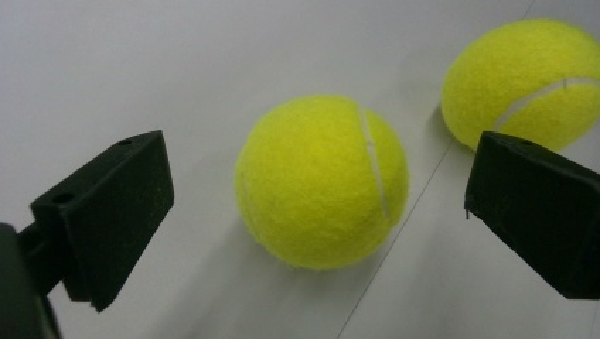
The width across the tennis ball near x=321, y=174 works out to 5.8 cm.
